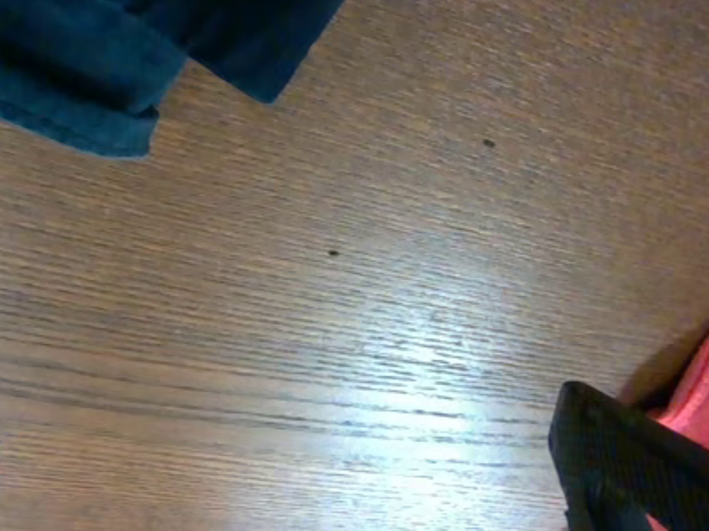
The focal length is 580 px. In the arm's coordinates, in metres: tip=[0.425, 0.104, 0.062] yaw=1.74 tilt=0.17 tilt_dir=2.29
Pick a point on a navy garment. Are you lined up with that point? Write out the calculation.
Navy garment: at (31, 2)
Going straight down, the gripper lands at: (237, 241)
Gap right in the picture ~ -0.038 m
Gap up in the picture ~ 0.063 m
Picture right, in the arm's axes = (cos(yaw), sin(yaw)) = (cos(1.74), sin(1.74)) = (-0.168, 0.986)
Picture up, in the arm's axes = (-sin(yaw), cos(yaw)) = (-0.986, -0.168)
Move = gap right * picture right + gap up * picture up = -0.038 * (-0.168, 0.986) + 0.063 * (-0.986, -0.168) = (-0.056, -0.048) m
Goal = tip + move = (0.425, 0.104) + (-0.056, -0.048) = (0.369, 0.056) m
Length of the move = sqrt((-0.056)**2 + (-0.048)**2) = 0.074 m
Lined up (within 0.02 m)? 0.074 >= 0.02, so no
